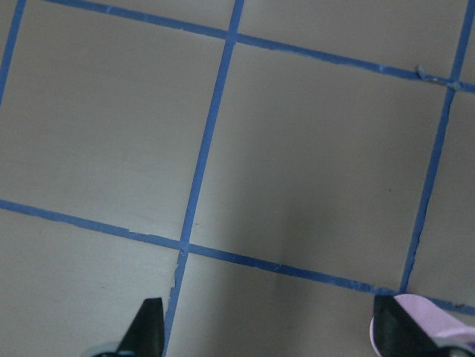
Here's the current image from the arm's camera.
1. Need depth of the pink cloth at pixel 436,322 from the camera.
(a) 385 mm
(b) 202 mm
a
